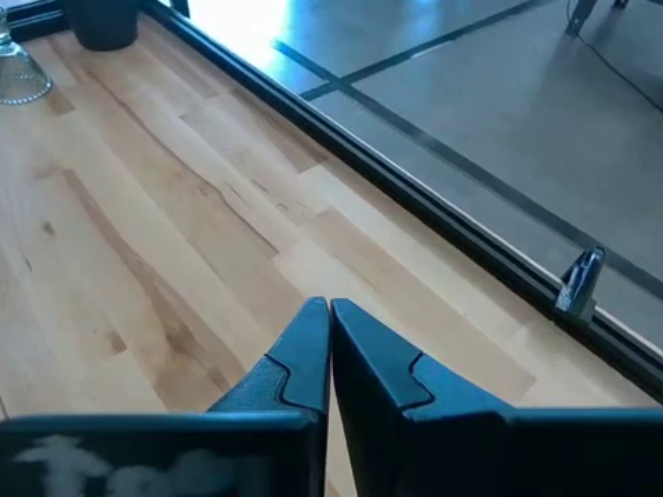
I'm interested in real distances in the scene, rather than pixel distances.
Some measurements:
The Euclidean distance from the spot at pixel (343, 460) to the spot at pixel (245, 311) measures 13.2 cm.
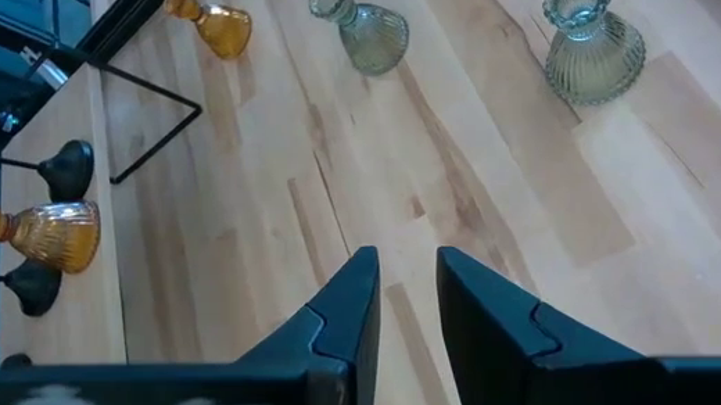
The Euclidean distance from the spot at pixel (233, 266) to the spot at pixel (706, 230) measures 44.0 cm.
